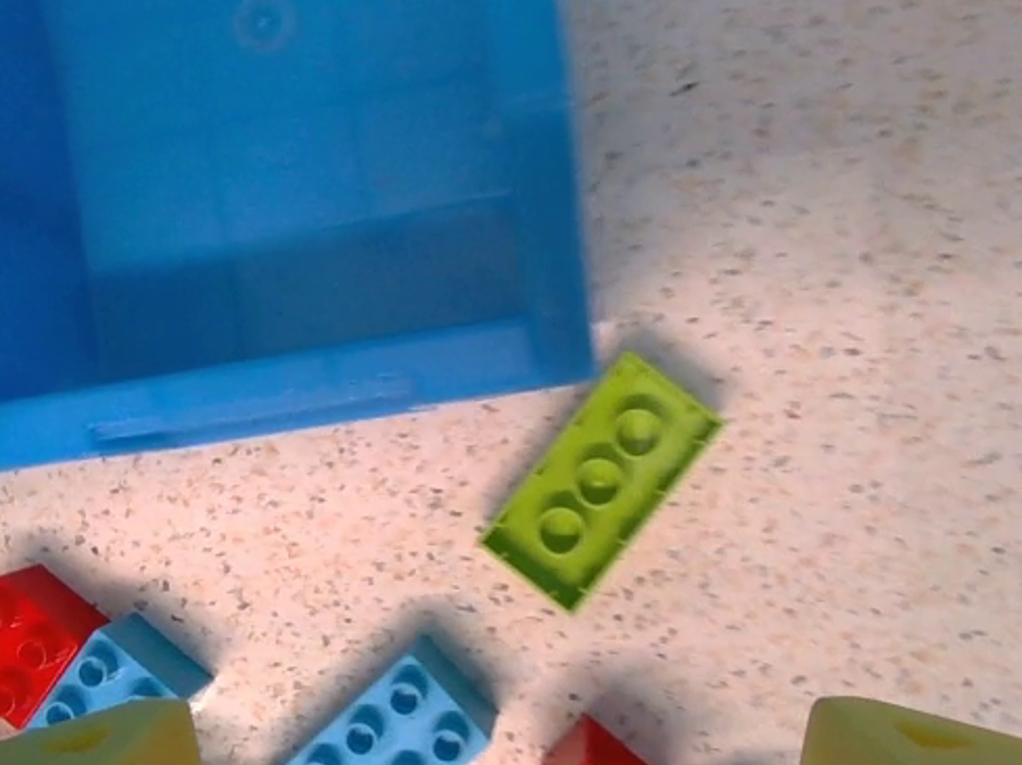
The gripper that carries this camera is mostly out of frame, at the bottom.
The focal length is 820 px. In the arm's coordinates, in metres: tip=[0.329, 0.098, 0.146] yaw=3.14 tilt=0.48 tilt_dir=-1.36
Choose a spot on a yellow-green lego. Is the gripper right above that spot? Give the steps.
Yellow-green lego: at (602, 477)
Going straight down, the gripper lands at: (548, 570)
Offset right in the image: about 0.014 m
Offset up in the image: about 0.024 m
Image right, in the arm's axes = (cos(yaw), sin(yaw)) = (cos(3.14), sin(3.14)) = (-1.000, 0.002)
Image up, in the arm's axes = (-sin(yaw), cos(yaw)) = (-0.002, -1.000)
Move = offset right * image right + offset up * image up = 0.014 * (-1.000, 0.002) + 0.024 * (-0.002, -1.000) = (-0.014, -0.024) m
Target = tip + move = (0.329, 0.098) + (-0.014, -0.024) = (0.315, 0.074) m
Length of the move = sqrt((-0.014)^2 + (-0.024)^2) = 0.028 m
Lined up (within 0.02 m)? 0.028 >= 0.02, so no
